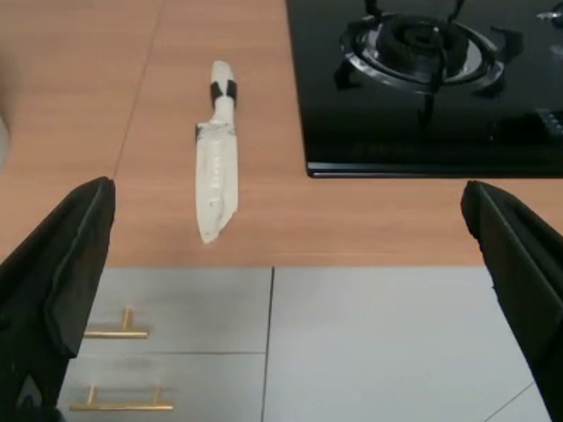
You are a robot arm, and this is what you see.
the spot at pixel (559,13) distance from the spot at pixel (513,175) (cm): 21.8
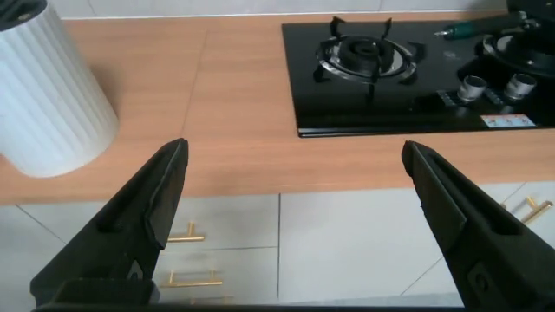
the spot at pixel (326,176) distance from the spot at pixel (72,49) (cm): 39.0
